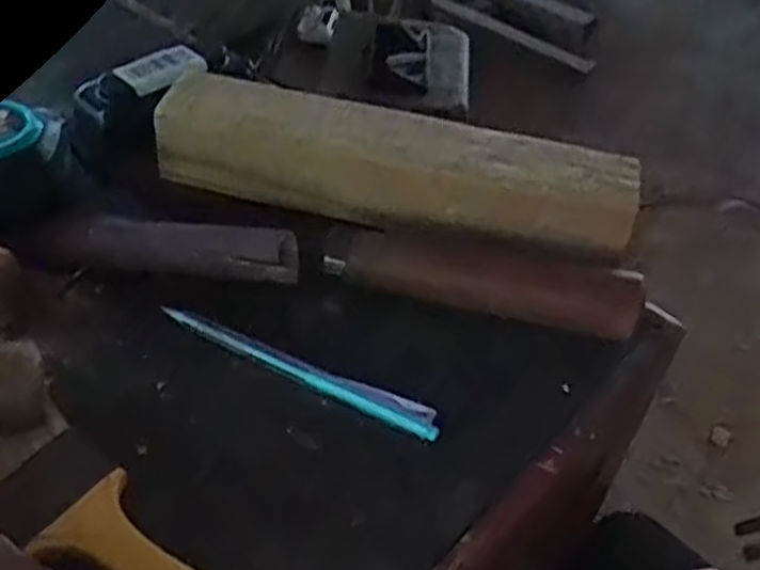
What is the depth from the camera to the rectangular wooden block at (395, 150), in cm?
42.5
